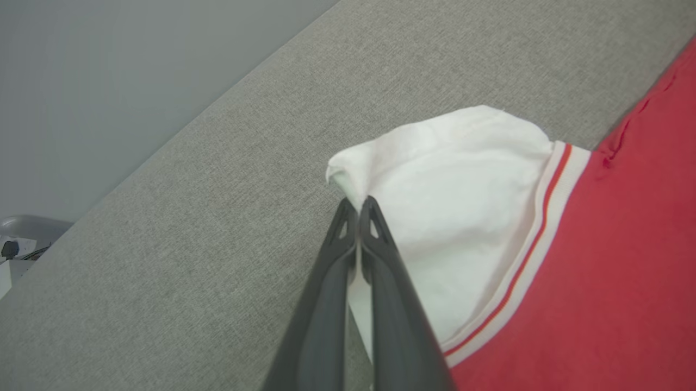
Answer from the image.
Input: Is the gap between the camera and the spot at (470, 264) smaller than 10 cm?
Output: no
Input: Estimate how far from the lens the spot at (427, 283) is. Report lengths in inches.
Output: 5.3 in
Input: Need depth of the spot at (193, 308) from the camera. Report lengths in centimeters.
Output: 15.4 cm
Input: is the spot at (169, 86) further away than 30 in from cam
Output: no
